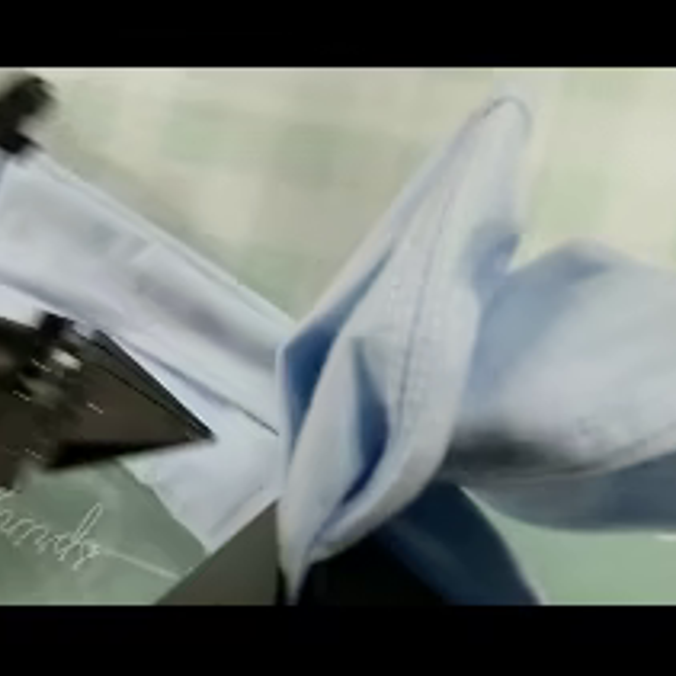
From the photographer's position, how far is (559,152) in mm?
412

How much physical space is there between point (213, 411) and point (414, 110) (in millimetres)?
214

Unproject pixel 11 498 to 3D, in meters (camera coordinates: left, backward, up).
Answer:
(0.219, -0.476, -0.107)

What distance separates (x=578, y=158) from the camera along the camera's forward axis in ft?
1.341

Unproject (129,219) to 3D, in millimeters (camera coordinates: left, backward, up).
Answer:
(135, -473, 77)

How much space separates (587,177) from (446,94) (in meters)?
0.091

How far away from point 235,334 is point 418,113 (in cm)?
16.9

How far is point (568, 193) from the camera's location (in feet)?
1.340

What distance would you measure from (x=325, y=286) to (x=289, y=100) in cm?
11.6

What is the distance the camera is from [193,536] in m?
0.444

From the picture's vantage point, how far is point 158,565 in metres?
0.447

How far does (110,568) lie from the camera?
0.456 m

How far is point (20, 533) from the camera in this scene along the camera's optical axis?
47.3 cm

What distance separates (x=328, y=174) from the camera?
17.45 inches

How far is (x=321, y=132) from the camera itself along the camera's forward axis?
447 mm

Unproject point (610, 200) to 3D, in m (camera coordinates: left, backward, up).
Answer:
(-0.143, -0.403, 0.072)

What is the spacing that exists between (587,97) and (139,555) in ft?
1.222
